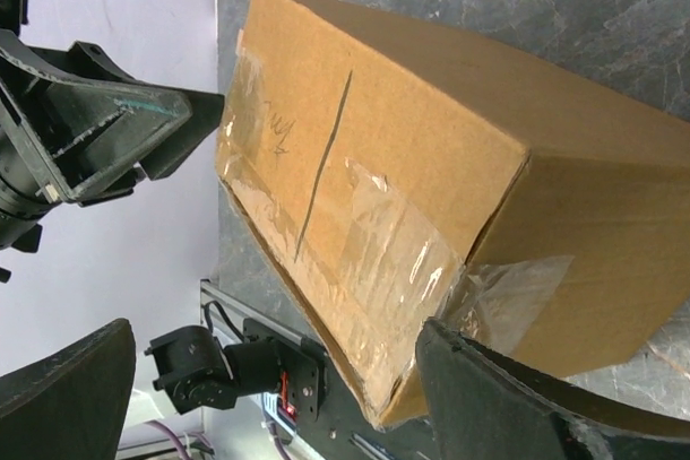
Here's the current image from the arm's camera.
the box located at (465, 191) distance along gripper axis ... 2.1 cm
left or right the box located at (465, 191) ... Right
